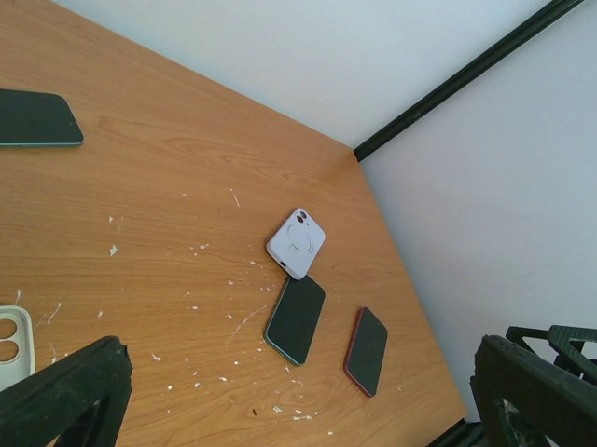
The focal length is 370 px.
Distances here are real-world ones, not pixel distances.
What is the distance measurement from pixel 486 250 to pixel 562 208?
16.6 cm

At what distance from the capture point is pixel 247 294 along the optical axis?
486mm

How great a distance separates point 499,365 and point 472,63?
0.968 metres

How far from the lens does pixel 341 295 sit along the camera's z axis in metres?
0.637

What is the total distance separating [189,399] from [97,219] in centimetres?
21.1

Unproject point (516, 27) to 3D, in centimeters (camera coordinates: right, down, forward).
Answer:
(49.5, -44.2, 80.9)

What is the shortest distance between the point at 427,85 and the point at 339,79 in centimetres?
25.1

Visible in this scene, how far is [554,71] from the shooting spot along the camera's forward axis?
0.769m

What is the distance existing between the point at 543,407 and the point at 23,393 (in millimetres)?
93

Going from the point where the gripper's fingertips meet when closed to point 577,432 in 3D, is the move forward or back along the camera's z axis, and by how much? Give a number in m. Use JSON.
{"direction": "back", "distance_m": 0.036}

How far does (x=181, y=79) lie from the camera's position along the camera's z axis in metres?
0.617

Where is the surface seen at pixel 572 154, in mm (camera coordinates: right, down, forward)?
(554, -141, 722)

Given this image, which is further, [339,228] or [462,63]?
[462,63]

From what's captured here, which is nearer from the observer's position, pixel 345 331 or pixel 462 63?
pixel 345 331

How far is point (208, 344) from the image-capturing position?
16.05 inches

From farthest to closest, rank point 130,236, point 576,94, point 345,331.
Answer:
1. point 576,94
2. point 345,331
3. point 130,236

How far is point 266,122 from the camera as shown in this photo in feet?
2.475

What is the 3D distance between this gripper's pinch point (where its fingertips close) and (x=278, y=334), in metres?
0.400

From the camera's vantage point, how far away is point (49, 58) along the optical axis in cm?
44.5

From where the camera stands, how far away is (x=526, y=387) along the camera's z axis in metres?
0.071

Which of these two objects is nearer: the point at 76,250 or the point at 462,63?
the point at 76,250

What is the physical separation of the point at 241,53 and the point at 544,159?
2.140 feet

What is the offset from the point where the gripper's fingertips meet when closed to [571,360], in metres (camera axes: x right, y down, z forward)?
(0.228, 0.079, 0.205)

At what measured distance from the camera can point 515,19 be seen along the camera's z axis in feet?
2.564

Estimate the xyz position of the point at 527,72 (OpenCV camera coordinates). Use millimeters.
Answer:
(518, -341, 806)

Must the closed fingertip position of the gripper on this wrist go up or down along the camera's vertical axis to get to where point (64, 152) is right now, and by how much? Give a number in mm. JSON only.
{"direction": "up", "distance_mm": 115}

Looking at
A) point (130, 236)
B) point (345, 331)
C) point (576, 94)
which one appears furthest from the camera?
point (576, 94)
